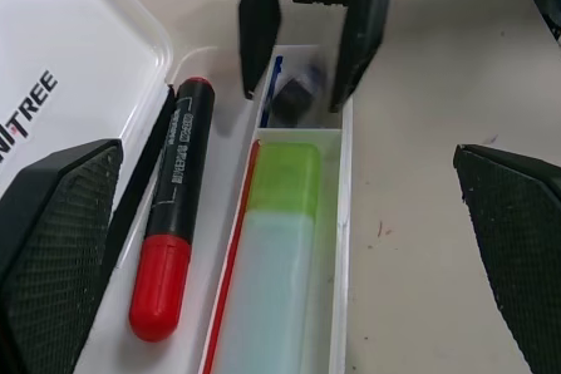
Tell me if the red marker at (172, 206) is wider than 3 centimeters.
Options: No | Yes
No
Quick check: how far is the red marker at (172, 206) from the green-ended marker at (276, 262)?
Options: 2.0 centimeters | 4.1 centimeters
4.1 centimeters
